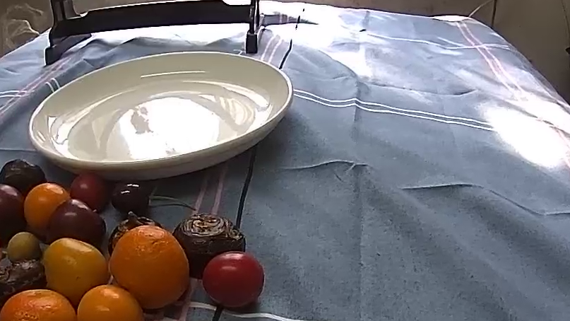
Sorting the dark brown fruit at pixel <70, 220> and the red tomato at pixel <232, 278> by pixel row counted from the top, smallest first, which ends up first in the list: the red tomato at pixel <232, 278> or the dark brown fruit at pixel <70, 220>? The dark brown fruit
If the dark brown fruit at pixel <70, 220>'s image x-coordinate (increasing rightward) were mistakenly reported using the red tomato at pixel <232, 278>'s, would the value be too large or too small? Too large
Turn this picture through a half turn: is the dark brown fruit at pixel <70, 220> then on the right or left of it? Right
